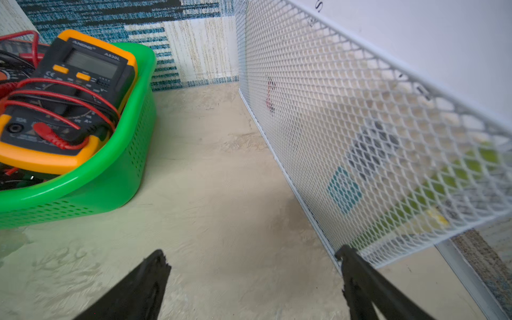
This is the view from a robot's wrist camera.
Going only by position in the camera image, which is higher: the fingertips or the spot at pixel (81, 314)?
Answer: The fingertips are higher in the camera image.
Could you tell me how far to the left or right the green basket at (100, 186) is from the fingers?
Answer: The side offset from the fingertips to the green basket works out to 15.2cm to the left.
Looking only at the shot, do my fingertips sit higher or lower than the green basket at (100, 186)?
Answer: The fingertips are lower in the shot.
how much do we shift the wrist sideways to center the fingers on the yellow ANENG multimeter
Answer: The sideways correction needed to align the end effector with the yellow ANENG multimeter is 17.2cm to the left.
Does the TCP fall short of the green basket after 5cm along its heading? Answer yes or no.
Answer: yes
